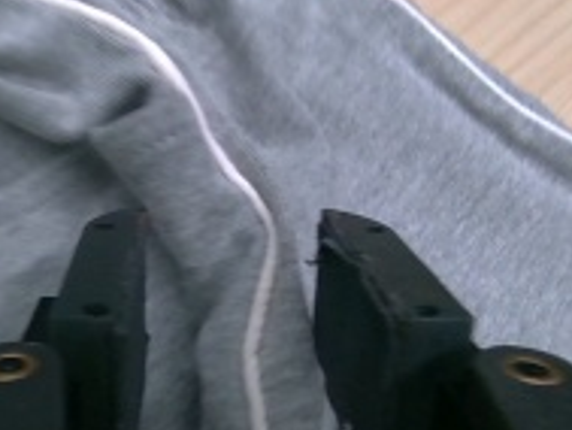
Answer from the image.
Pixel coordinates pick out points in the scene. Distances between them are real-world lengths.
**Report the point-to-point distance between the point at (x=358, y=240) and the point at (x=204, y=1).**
4.5 in

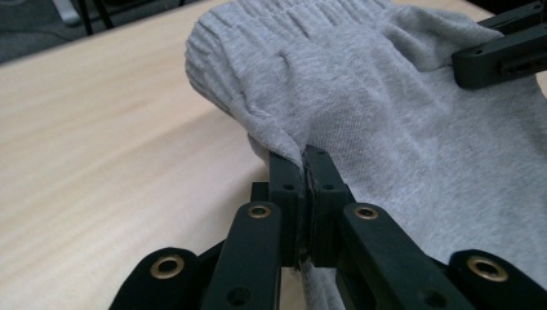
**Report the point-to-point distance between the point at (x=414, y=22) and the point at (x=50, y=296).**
10.0 in

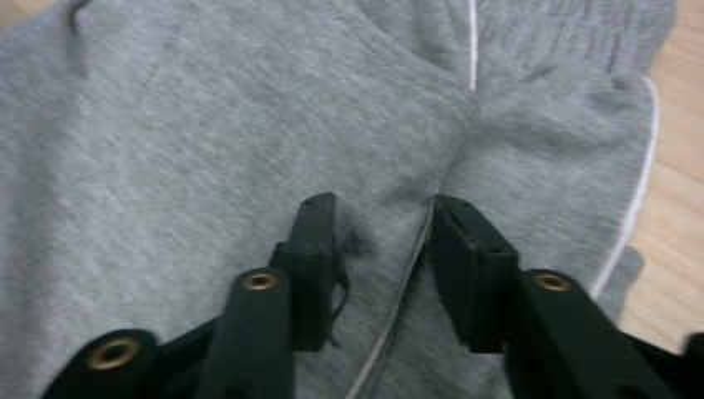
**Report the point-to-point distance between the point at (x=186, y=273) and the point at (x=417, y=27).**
4.8 in

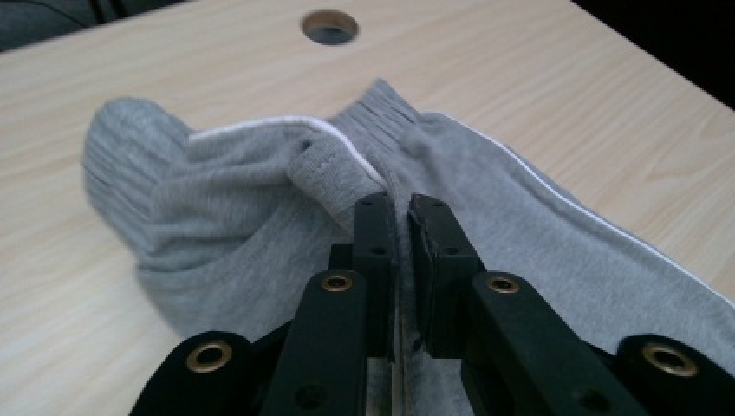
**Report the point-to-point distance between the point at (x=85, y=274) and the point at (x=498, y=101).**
11.9 in

